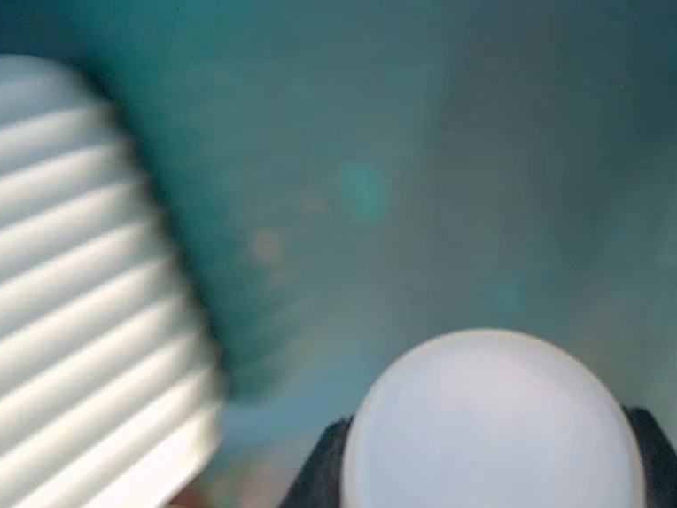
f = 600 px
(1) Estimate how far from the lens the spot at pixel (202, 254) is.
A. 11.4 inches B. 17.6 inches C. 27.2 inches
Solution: A
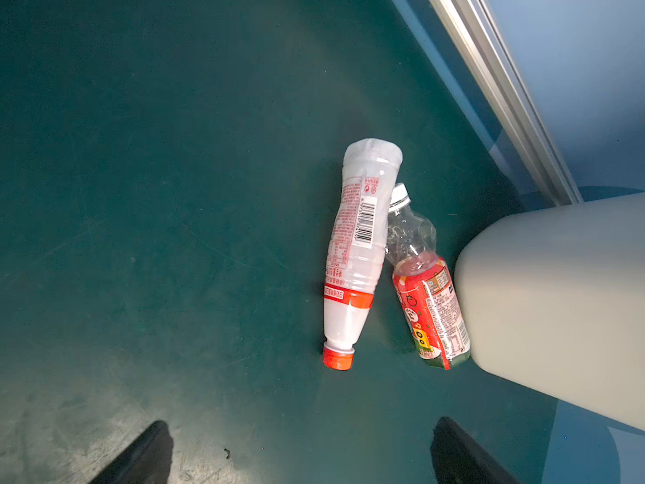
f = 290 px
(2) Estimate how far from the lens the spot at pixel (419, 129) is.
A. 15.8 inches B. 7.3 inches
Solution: A
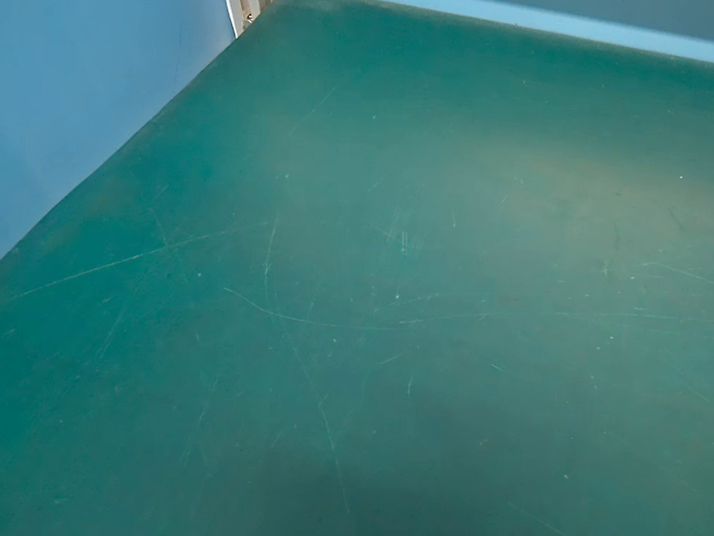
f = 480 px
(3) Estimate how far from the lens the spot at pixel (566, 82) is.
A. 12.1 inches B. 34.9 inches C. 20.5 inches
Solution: A
